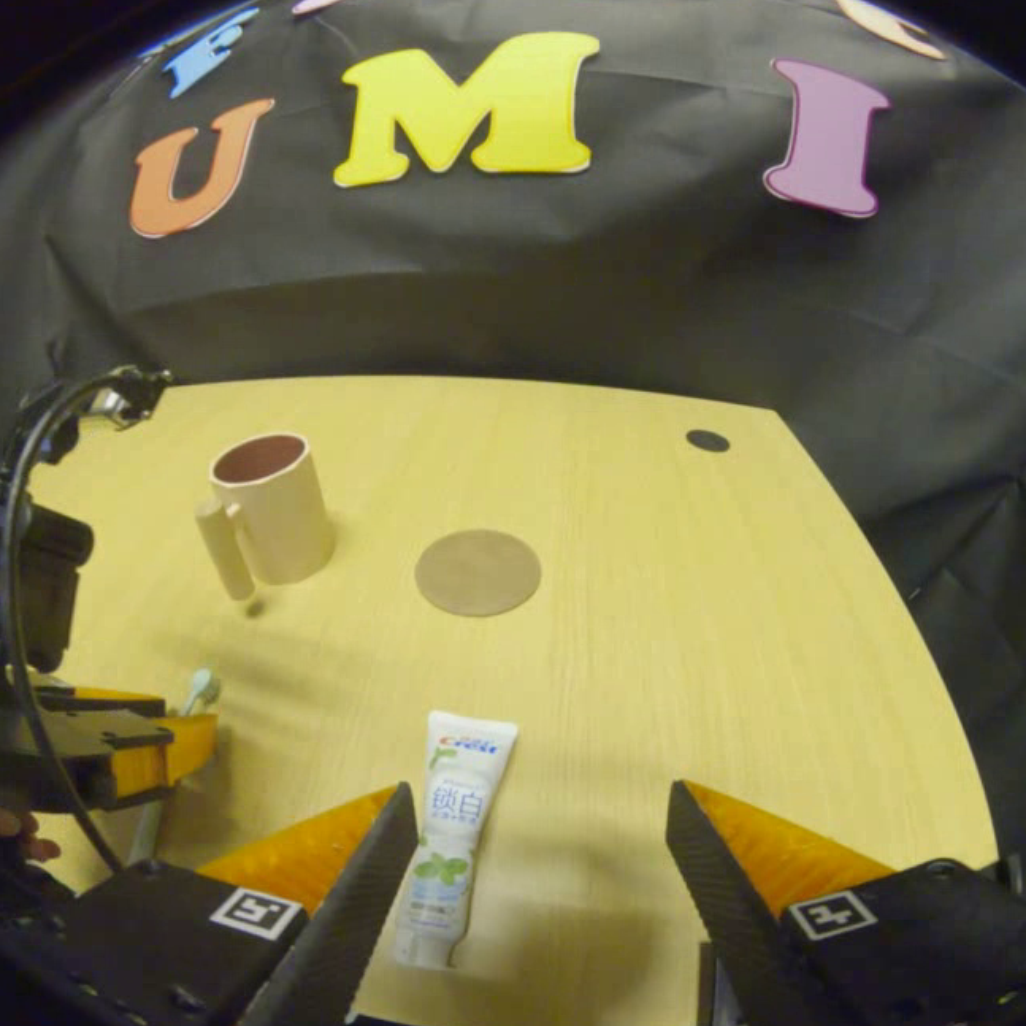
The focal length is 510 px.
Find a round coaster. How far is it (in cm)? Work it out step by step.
Location: (474, 570)
Opposite edges: (416, 573), (539, 573)
Apparent size = 539 - 416 = 123 px
Physical size: about 9.2 cm
Depth = focal length * physical size / apparent size = 510 * 9.2 / 123 = 38.1 cm
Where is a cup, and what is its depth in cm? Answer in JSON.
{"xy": [264, 522], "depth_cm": 31.0}
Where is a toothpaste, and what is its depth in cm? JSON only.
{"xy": [467, 739], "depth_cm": 24.8}
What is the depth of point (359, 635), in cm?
31.8
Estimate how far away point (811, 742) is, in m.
0.269
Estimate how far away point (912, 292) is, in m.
0.491
